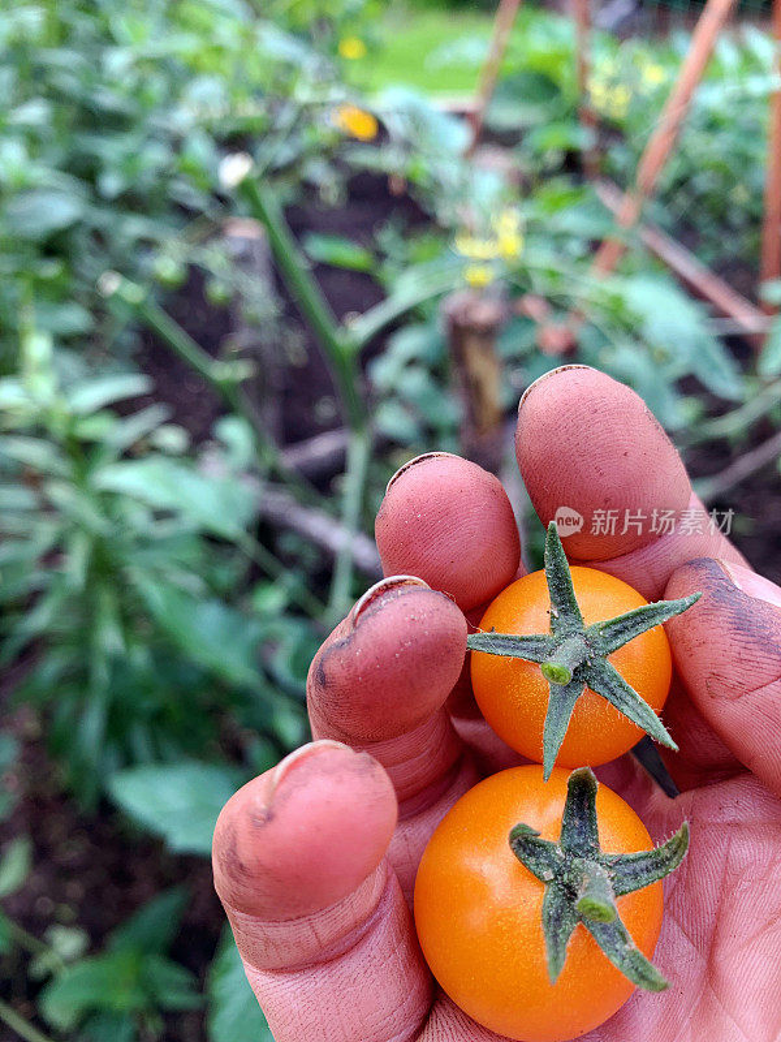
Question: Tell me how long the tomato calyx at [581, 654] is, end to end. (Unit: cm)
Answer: About 3.0 cm

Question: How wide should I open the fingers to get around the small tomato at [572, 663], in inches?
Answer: About 1.1 in

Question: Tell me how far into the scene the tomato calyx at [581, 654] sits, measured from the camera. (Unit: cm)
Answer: About 12.2 cm

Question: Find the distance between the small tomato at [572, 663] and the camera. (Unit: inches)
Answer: About 4.8 in

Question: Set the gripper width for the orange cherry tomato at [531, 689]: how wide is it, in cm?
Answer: About 2.4 cm

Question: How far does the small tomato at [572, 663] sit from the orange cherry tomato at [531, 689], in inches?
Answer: About 0.3 in

